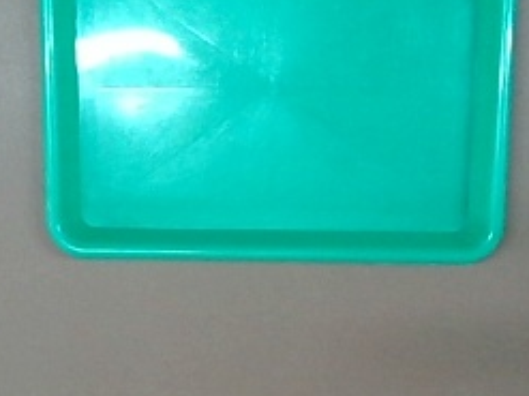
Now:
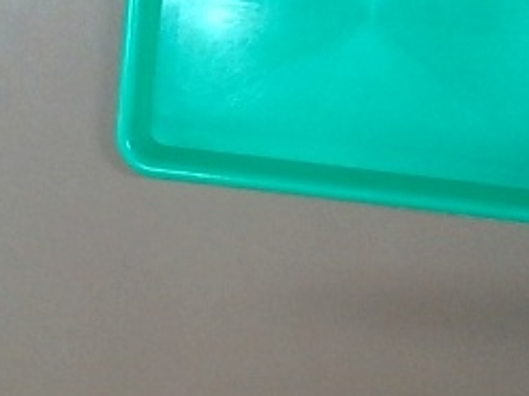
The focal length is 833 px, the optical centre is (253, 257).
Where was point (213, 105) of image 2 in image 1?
[136, 186]
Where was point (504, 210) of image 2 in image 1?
[419, 254]
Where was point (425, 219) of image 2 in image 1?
[348, 271]
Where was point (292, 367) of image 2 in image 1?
out of view
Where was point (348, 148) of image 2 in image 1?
[267, 212]
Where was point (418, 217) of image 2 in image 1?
[342, 269]
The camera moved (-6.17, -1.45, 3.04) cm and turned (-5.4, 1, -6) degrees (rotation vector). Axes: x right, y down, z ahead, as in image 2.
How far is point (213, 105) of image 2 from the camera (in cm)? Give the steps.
Match in image 1: (136, 186)
Lens distortion: small
With the camera's turn undone = (136, 186) rotated by (5.4, -1, 6) degrees = (132, 93)
Parallax in x = 132 − 213 = -81 px
Pixels from centre = 132 − 253 = -121 px
Depth = (focal length × move right − pixels from centre × move ahead) ÷ parallax = (833 × (-6.17) − (-121) × 3.04) ÷ (-81) = (-5139.61 − (-367.84)) ÷ (-81) = -4771.77 ÷ (-81) = 58.9 cm
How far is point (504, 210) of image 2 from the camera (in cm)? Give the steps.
Match in image 1: (419, 254)
Lens distortion: small
With the camera's turn undone = (419, 254) rotated by (5.4, -1, 6) degrees = (408, 192)
Parallax in x = 408 − 504 = -96 px
Pixels from centre = 408 − 253 = 155 px
Depth = (focal length × move right − pixels from centre × move ahead) ÷ parallax = (833 × (-6.17) − 155 × 3.04) ÷ (-96) = (-5139.61 − 471.2) ÷ (-96) = -5610.81 ÷ (-96) = 58.4 cm
